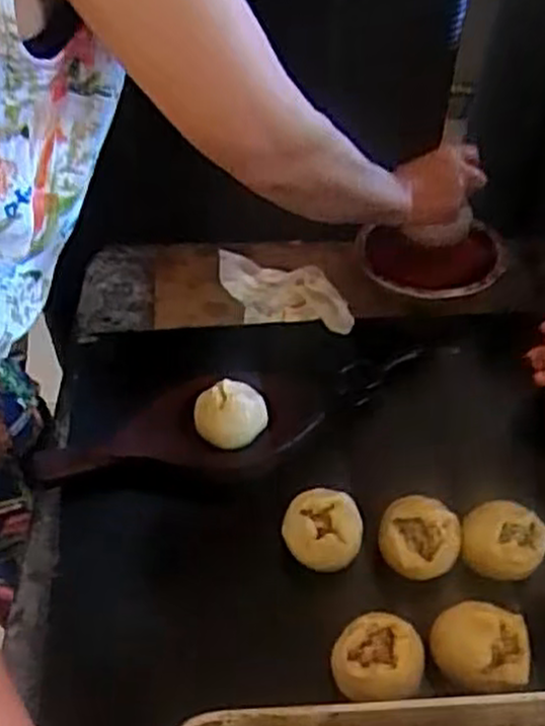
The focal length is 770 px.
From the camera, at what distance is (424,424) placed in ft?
3.085

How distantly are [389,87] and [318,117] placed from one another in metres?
0.485

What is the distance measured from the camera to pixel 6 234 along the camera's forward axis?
0.712 meters

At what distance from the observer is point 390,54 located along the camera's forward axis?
1089mm

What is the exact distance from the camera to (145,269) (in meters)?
1.079

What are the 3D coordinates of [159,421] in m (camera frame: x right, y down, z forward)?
(-0.124, 0.068, 0.834)

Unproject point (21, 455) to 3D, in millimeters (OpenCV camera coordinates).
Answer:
(-282, 107, 850)

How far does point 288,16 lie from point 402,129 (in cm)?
31.1

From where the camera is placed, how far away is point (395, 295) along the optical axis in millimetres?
981

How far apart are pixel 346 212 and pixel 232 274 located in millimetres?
242

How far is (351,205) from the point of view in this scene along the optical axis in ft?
2.656

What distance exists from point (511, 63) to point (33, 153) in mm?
890

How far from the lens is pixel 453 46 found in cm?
107.3

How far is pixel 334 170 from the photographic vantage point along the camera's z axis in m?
0.757

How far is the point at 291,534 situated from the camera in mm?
706

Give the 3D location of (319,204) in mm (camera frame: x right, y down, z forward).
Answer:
(45, -150, 789)
